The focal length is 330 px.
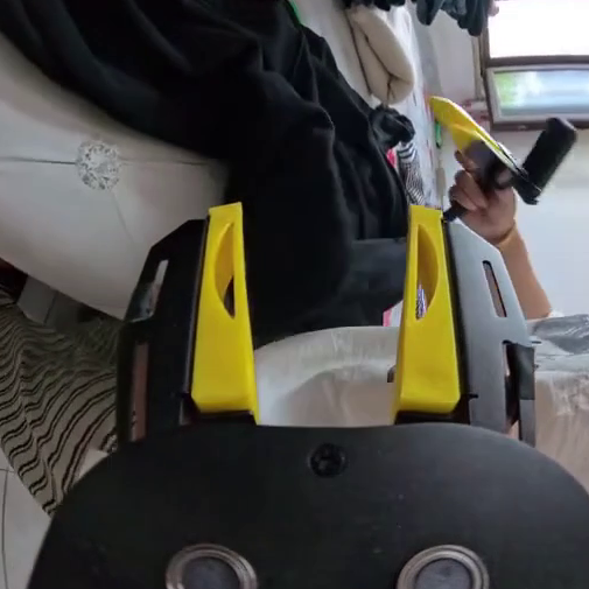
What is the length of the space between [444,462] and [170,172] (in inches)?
10.43

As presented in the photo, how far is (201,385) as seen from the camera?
7.4 cm

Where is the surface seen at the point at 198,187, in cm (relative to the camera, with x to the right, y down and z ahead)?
(-8.6, -9.0, 27.2)

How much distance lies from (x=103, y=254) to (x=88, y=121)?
9.2cm

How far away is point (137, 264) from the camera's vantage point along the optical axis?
0.236 metres

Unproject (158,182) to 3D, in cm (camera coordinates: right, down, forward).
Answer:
(-11.0, -8.2, 23.8)

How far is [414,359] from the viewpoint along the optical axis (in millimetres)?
74

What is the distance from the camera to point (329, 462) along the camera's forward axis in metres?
0.059

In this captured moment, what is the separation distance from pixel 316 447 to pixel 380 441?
1.1 cm

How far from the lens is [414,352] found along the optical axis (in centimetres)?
7.5

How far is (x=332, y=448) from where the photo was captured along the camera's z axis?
58mm

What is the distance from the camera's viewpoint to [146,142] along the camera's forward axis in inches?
8.75

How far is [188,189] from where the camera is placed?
26.3 centimetres

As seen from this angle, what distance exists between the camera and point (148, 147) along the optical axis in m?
0.225

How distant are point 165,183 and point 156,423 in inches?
8.77

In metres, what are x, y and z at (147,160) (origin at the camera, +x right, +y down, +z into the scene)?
(-0.117, -0.096, 0.227)

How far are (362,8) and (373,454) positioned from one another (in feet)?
2.530

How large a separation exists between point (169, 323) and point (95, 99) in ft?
0.628
